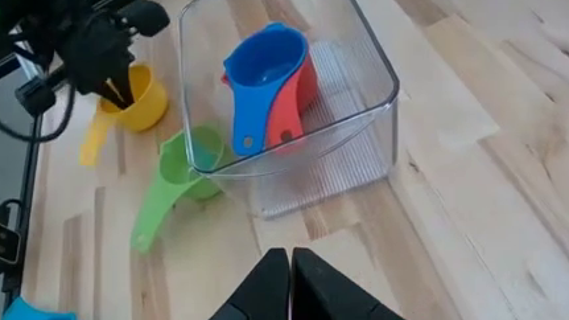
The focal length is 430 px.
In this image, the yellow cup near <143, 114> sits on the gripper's left.
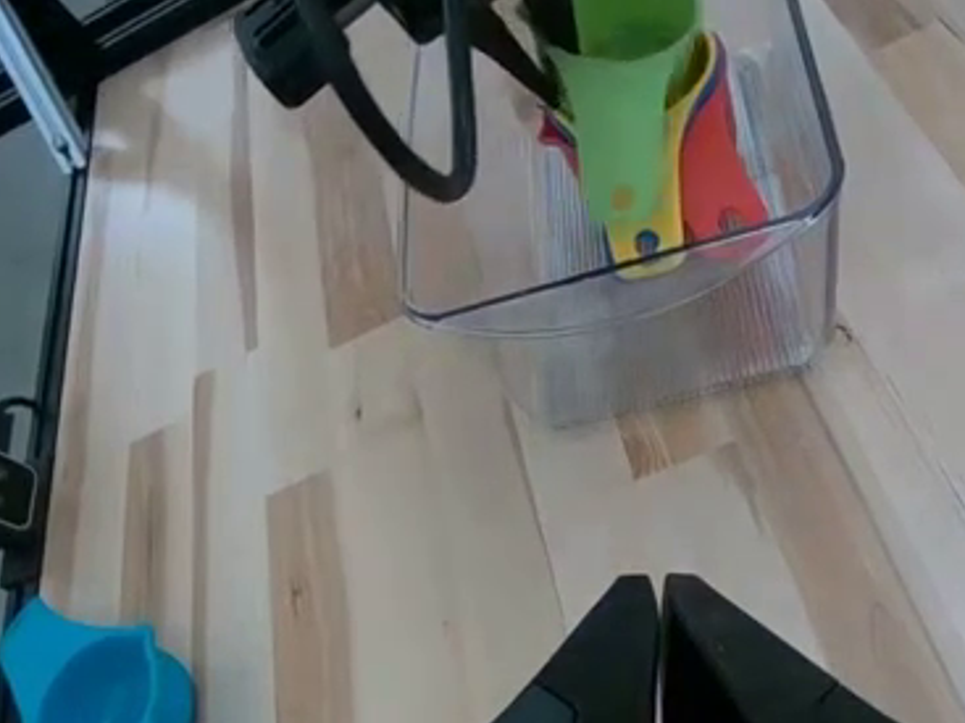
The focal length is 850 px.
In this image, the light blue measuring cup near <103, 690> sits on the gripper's left.
